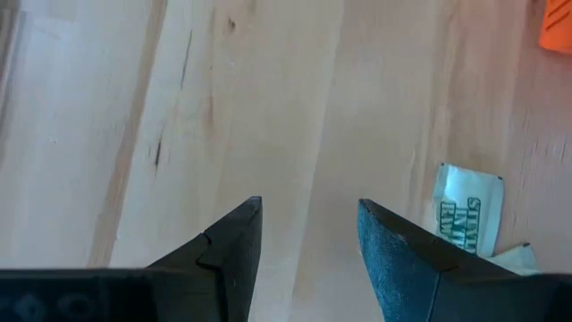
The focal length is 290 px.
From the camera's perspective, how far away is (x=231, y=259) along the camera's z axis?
2.55 inches

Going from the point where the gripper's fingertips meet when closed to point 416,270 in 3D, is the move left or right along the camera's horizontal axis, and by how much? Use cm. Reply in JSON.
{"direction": "right", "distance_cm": 2.0}

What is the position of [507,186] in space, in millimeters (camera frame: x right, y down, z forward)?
(108, 11, 141)

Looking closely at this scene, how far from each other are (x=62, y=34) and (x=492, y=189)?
0.23 m

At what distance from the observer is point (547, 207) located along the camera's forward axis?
141 mm

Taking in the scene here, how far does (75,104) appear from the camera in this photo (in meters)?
0.14

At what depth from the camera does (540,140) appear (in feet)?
0.47

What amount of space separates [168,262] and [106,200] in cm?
10.3

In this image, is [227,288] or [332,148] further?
[332,148]

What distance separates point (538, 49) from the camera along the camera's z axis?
14.6 centimetres

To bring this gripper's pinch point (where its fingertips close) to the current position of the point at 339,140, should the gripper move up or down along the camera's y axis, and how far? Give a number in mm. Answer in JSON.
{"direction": "up", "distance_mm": 30}

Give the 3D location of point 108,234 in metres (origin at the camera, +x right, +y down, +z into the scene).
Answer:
(-0.087, 0.035, 0.140)

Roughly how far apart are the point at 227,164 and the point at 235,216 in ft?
0.19

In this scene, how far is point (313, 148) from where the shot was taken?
14.3cm

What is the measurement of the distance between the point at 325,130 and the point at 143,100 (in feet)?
0.30

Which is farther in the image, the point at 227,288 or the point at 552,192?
the point at 552,192

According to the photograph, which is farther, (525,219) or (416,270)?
(525,219)

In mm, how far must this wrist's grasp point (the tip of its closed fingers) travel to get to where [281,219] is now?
35

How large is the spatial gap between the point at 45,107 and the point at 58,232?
6.2 cm

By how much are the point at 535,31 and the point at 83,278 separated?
0.672 feet

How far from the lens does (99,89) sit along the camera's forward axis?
0.14 m

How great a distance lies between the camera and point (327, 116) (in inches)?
5.66

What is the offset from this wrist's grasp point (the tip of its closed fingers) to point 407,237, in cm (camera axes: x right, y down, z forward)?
(2.1, 0.0, -3.5)

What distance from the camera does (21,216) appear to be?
5.52 inches

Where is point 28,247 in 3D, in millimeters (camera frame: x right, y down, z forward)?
(-126, 41, 139)
